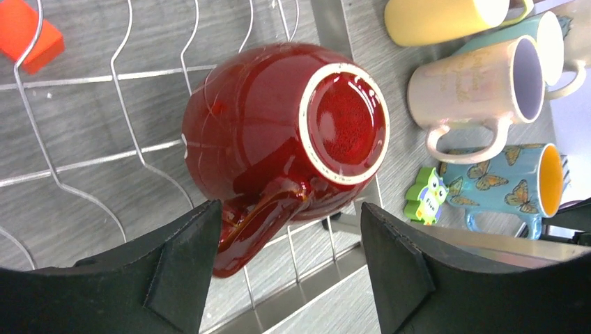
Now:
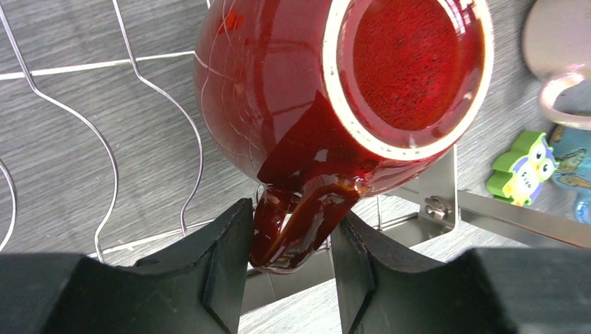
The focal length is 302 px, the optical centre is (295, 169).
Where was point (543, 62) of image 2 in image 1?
[423, 118]
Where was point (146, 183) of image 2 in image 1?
hidden
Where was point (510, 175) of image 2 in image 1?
[418, 202]
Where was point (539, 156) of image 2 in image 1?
[435, 185]
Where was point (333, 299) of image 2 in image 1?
[302, 332]
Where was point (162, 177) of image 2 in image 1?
hidden
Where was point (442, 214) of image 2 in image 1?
hidden
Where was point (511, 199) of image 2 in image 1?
[423, 220]
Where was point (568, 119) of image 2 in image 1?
[447, 157]
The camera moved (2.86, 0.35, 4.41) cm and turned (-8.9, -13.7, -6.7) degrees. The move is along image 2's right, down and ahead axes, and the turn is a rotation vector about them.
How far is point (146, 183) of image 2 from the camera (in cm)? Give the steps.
Match in image 1: hidden, so can't triangulate
Estimated depth ≈ 18.5 cm
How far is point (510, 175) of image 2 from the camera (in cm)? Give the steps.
Match in image 1: (418, 202)
Lens distortion: small
Corrected for the turn = (418, 202) rotated by (8.9, 13.7, 6.7) degrees = (509, 177)
Disparity in y = 177 - 175 = 2 px, too small to triangulate
Estimated depth ≈ 27.9 cm
